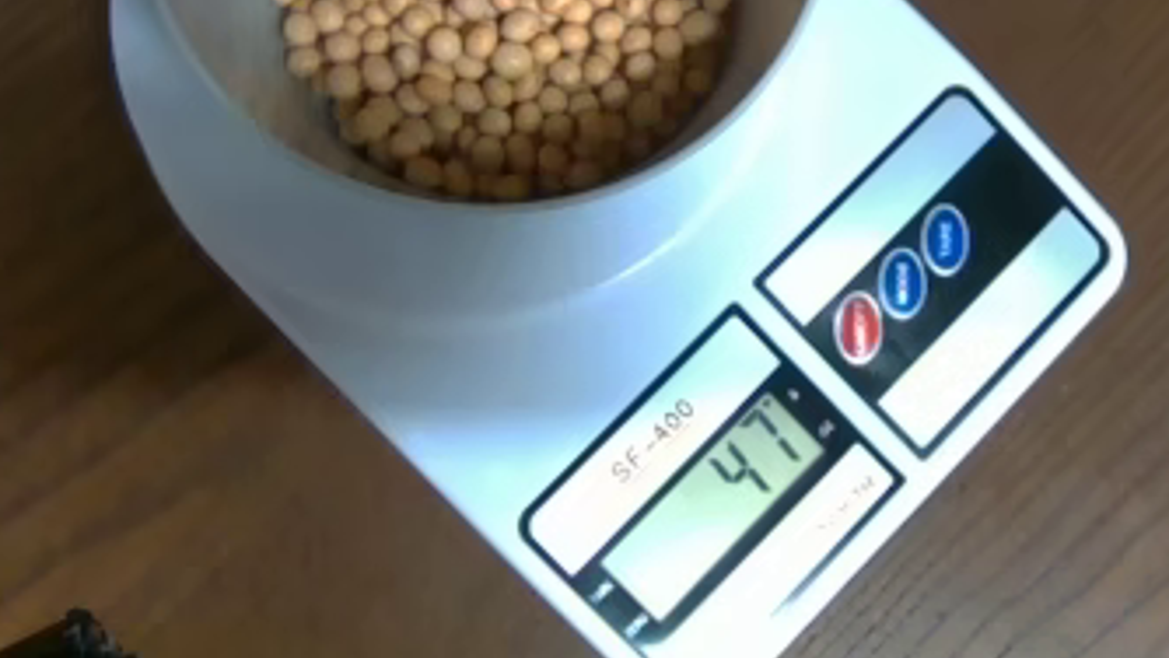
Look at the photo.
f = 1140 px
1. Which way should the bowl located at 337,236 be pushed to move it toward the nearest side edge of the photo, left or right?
left
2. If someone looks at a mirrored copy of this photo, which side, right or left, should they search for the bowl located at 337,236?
right
